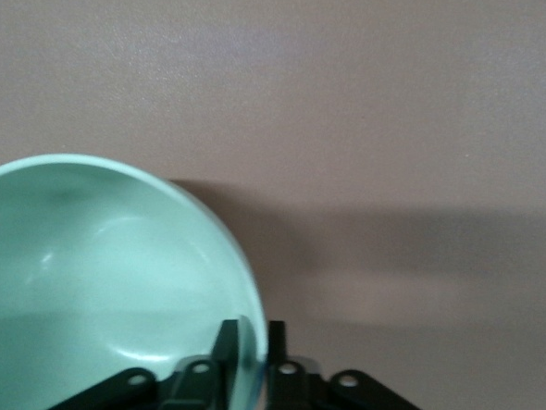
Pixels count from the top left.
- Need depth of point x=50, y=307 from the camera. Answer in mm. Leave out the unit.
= 165
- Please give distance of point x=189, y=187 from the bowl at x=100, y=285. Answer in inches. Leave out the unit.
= 2.5
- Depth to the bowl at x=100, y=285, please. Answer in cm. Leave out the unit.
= 17.2
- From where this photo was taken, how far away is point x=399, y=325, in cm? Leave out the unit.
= 18.5
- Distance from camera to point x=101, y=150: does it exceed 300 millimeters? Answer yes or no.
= no
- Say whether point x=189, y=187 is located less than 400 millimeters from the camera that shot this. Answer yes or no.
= yes
